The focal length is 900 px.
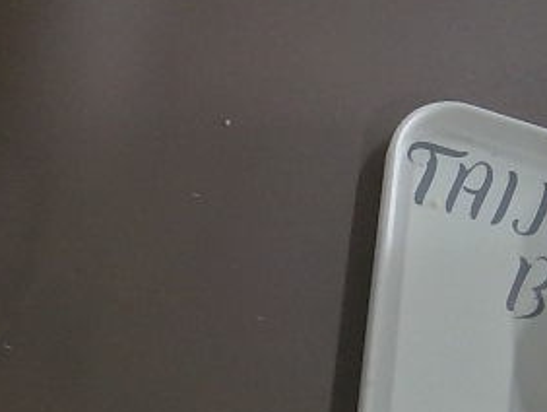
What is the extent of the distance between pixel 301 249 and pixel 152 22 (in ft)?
0.374

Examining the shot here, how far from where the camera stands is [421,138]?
0.392 meters

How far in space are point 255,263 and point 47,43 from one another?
0.394 ft

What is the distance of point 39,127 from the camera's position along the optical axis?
34.8cm

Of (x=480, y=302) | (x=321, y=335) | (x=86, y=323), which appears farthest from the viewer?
(x=480, y=302)

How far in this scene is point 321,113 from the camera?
386 mm

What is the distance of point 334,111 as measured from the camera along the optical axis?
0.389 m

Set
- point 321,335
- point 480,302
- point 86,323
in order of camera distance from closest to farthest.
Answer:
point 86,323, point 321,335, point 480,302

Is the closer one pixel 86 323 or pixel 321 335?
pixel 86 323

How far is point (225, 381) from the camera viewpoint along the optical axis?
32.6 centimetres

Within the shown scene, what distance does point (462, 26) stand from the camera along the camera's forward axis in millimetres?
429

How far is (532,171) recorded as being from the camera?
40.3 centimetres

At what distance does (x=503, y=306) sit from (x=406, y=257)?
4.5 cm

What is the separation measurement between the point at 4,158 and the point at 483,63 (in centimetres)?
22.0

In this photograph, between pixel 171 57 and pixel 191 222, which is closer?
pixel 191 222

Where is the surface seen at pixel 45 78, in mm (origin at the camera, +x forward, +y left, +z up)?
(357, 89, 49)

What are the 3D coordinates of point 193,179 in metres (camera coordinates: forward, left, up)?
(0.357, 0.032, 0.010)

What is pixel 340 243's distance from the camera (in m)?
0.363

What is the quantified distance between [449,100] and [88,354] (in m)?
0.198

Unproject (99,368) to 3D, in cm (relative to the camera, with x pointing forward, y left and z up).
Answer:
(31.5, 6.1, -5.7)

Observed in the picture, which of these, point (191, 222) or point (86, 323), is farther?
point (191, 222)

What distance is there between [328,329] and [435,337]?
0.044m

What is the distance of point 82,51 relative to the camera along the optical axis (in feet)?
1.203
